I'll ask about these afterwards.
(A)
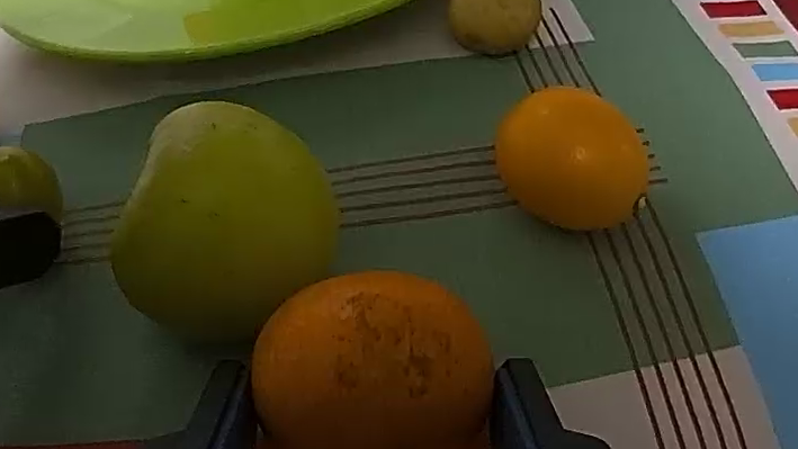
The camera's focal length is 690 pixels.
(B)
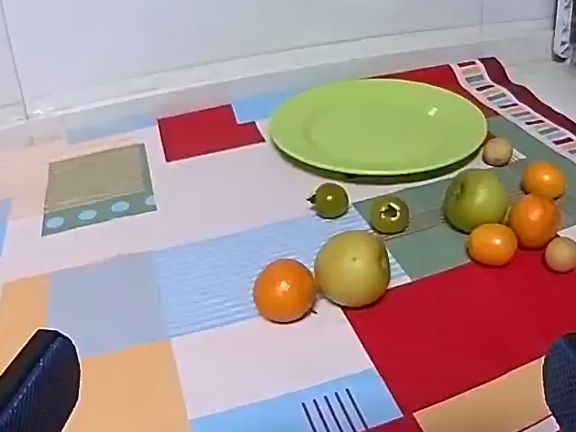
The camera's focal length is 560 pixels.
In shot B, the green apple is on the right.
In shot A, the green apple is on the left.
